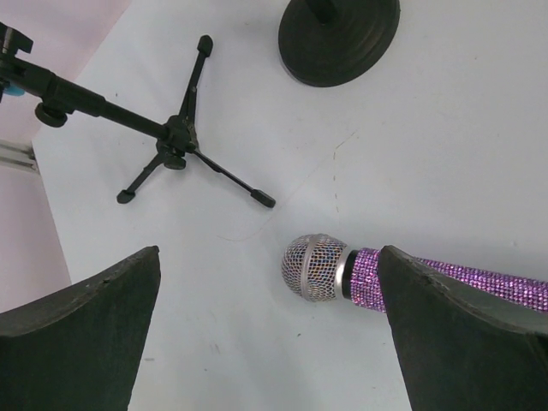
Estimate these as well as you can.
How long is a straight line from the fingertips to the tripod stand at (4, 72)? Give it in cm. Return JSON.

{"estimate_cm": 22.7}

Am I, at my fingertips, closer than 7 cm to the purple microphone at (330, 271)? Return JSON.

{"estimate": false}

